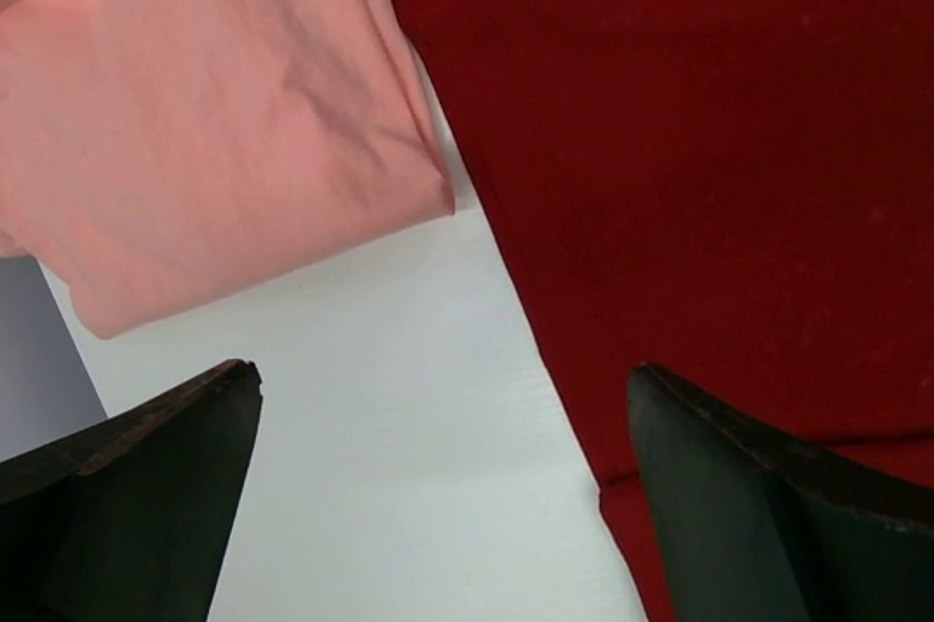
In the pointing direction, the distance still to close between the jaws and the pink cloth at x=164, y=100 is 0.14 m.
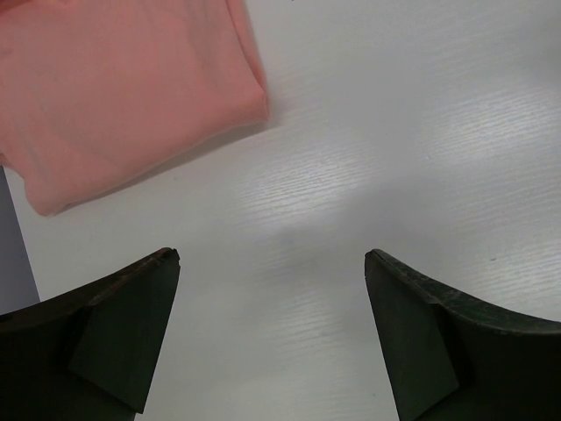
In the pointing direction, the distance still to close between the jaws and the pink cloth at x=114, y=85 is 0.13 m.
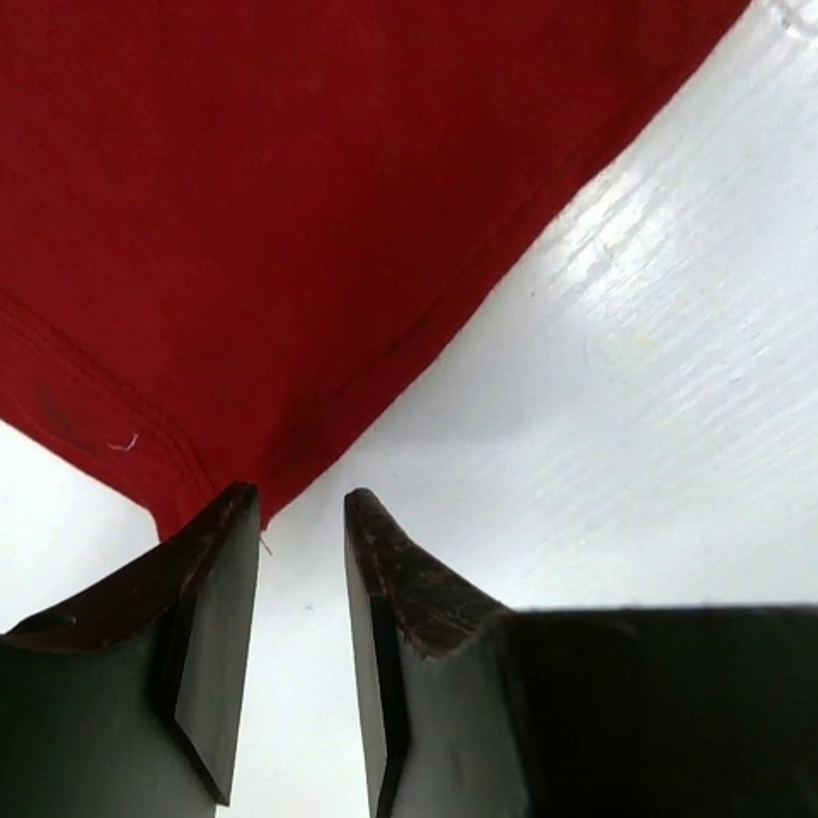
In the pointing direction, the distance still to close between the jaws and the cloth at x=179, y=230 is 0.04 m.
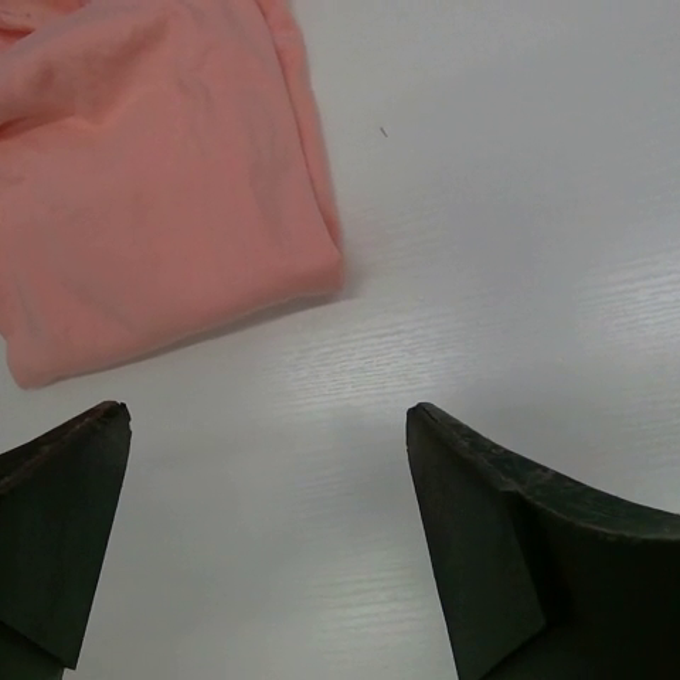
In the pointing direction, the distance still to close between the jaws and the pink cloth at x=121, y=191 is 0.17 m.
